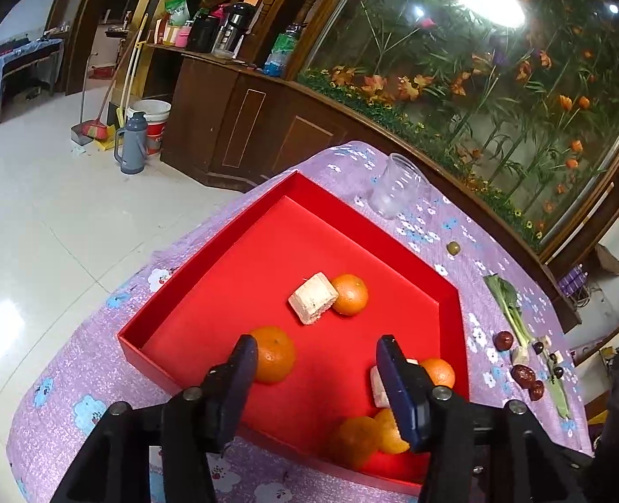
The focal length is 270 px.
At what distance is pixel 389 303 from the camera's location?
0.257 metres

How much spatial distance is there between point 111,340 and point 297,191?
0.228 meters

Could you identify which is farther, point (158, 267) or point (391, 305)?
point (391, 305)

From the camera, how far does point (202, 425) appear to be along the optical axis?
6.1cm

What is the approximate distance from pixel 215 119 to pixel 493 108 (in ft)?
4.774

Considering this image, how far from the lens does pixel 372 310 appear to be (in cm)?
23.7

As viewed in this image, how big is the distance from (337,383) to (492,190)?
1494 mm

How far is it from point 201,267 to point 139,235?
1.171 meters

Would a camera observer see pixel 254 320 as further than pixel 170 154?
No

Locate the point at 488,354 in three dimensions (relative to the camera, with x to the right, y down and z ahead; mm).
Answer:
(239, 134, 280)

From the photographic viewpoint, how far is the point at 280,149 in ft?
4.676

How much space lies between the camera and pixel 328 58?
115.0cm

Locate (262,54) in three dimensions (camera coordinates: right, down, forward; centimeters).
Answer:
(-26.1, -106.4, 114.5)

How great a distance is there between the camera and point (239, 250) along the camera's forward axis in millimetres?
208

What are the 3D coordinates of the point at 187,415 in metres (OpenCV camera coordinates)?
(-0.036, 0.046, 0.061)

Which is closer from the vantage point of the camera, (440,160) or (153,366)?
(153,366)

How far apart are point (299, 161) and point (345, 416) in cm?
141.4

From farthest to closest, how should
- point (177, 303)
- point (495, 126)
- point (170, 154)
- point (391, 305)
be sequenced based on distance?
point (170, 154) > point (495, 126) > point (391, 305) > point (177, 303)

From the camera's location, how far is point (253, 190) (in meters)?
0.307

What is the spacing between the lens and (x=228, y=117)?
1.262 metres

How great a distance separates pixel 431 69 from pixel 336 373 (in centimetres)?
140.9

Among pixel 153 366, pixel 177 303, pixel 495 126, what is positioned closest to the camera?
pixel 153 366

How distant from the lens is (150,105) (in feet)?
4.427
